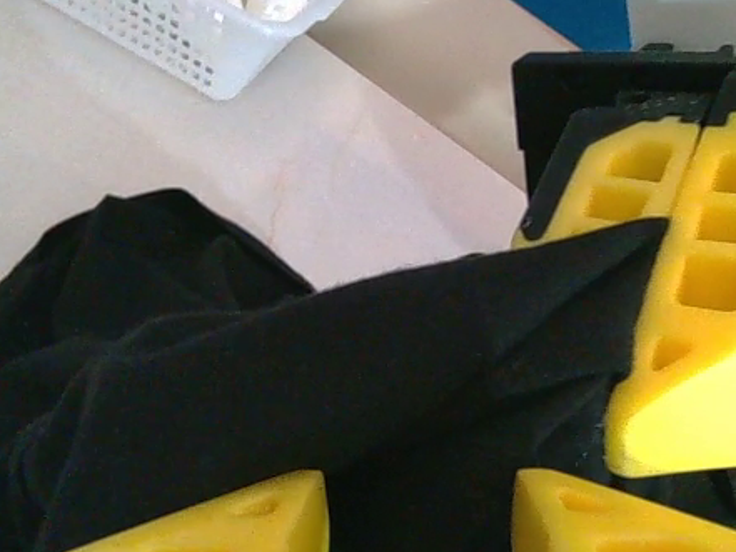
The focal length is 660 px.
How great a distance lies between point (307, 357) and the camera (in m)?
0.093

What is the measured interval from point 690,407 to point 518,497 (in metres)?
0.031

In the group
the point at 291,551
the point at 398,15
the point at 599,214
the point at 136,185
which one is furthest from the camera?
the point at 398,15

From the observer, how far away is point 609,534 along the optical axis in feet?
0.231

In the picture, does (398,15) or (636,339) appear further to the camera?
(398,15)

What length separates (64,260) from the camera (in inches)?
14.35

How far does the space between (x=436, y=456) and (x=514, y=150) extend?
62.7 centimetres

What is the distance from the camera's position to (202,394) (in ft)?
0.309

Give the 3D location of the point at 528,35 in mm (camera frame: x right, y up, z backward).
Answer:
(153, 229, -611)

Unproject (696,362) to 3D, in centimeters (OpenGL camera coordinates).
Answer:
(4.8, -1.3, -9.3)

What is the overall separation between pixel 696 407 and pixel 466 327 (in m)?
0.037

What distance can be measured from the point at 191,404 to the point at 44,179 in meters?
0.383

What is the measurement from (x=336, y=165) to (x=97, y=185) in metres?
0.190

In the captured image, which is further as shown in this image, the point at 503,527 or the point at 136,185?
the point at 136,185

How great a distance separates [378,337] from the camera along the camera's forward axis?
0.303ft

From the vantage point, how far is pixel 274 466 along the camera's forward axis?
0.090m

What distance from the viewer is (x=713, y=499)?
1.289ft

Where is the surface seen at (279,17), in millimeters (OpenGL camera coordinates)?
(-72, 212, -536)

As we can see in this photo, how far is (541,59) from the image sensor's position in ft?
0.498

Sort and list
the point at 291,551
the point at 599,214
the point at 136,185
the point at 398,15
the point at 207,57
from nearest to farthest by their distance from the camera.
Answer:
the point at 291,551, the point at 599,214, the point at 136,185, the point at 207,57, the point at 398,15

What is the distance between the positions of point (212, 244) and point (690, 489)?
0.337m

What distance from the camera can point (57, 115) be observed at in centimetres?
45.8

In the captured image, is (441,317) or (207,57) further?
(207,57)
